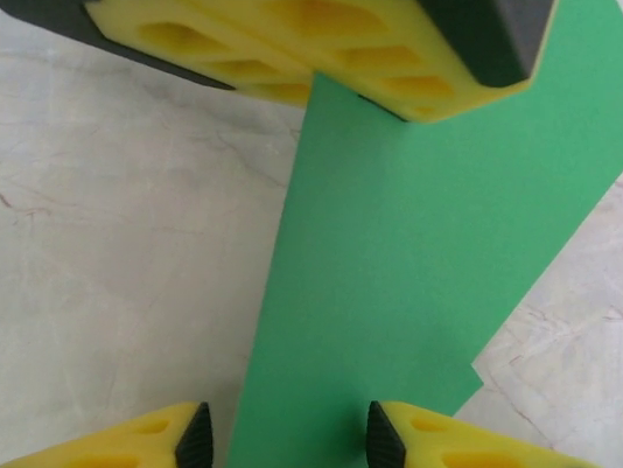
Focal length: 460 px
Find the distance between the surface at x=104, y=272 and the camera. 10.7 centimeters
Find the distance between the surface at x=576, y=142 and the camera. 11.9 centimeters
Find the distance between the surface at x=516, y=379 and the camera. 13.3 centimeters
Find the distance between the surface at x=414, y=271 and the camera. 9.8 centimeters
